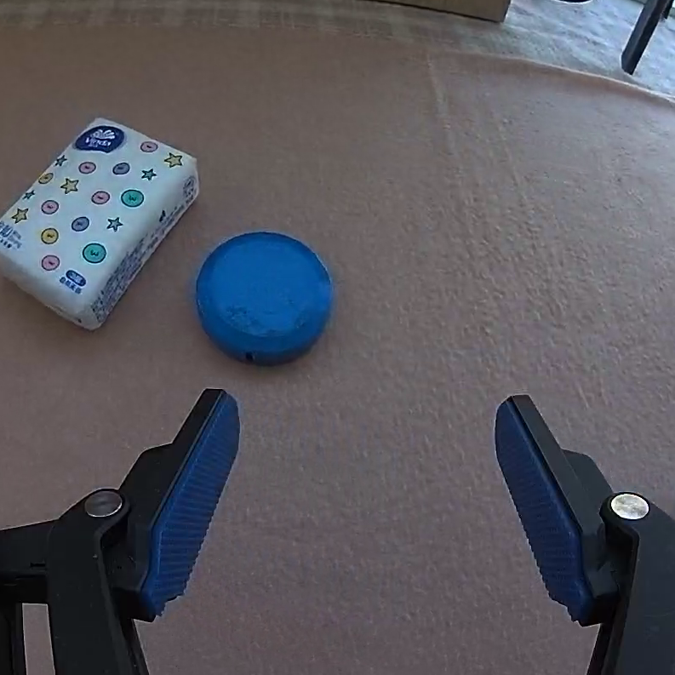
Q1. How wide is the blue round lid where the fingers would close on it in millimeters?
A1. Approx. 49 millimeters

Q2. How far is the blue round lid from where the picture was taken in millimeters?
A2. Approx. 185 millimeters

